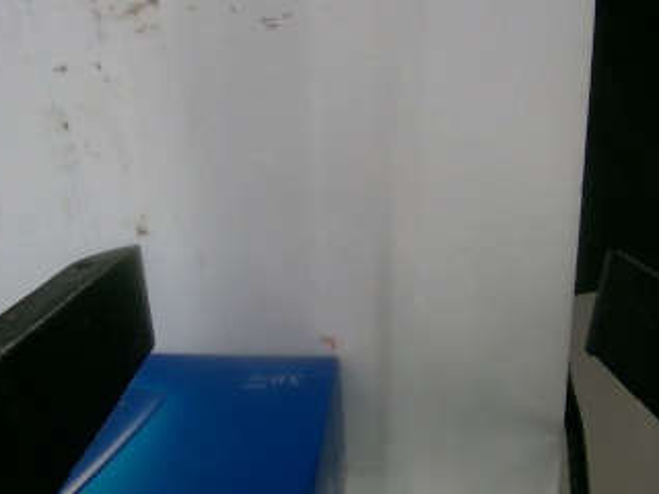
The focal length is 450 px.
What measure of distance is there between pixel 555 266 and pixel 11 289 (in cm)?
34.9

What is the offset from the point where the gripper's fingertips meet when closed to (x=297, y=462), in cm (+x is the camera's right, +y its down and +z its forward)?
(-2.2, 8.8, 8.5)

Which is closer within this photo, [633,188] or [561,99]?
[561,99]

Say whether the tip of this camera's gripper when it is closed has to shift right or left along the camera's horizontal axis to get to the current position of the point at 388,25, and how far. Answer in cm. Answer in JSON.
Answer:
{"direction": "right", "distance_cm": 2.2}

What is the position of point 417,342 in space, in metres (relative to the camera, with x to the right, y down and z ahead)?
(0.054, 0.059, 0.278)

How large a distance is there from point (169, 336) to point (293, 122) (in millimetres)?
162

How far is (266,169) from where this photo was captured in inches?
10.18

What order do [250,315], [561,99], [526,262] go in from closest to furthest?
[561,99], [526,262], [250,315]

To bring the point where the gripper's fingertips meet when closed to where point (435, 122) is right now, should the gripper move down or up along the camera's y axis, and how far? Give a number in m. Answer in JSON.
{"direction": "up", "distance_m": 0.075}

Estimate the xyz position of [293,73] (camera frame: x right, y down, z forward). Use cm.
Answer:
(-2.0, -9.5, 24.3)

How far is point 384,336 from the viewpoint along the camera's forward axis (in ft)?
0.92

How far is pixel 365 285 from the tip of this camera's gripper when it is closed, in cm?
15.9

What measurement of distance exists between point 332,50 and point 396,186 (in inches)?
3.17

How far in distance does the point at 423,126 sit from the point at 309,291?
117mm

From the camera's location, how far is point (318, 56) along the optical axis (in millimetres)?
239

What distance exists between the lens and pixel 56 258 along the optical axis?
0.950 ft

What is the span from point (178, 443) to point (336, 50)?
0.21m

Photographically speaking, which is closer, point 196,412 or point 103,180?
point 196,412

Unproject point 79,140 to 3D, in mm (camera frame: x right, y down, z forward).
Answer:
(-151, -64, 266)

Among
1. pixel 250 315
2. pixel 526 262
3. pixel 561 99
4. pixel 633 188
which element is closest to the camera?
pixel 561 99

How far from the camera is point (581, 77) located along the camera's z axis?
228 mm

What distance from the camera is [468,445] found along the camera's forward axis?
0.965ft

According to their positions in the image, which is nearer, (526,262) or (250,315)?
(526,262)

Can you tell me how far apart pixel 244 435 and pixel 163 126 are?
6.92 inches

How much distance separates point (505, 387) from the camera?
0.28 meters

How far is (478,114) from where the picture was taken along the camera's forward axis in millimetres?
238

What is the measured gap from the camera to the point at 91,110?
0.853ft
